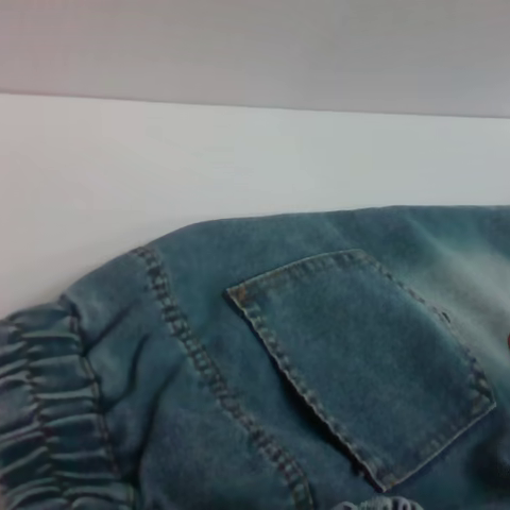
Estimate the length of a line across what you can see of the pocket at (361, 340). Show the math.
True size ≈ 12.1 cm
Edges: (297, 262), (447, 446)
Size in the image = √((447 − 297)² + (446 − 262)²) = 237 px
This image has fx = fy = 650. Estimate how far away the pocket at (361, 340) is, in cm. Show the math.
Depth = focal length × true size / size in the image = 650 × 12.1 / 237 = 33.2 cm
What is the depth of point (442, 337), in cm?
36.6
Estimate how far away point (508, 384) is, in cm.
37.5
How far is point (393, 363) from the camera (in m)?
0.34
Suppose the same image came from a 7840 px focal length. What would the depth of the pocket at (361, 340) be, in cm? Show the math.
Depth = focal length × true size / size in the image = 7840 × 12.1 / 237 = 400.3 cm
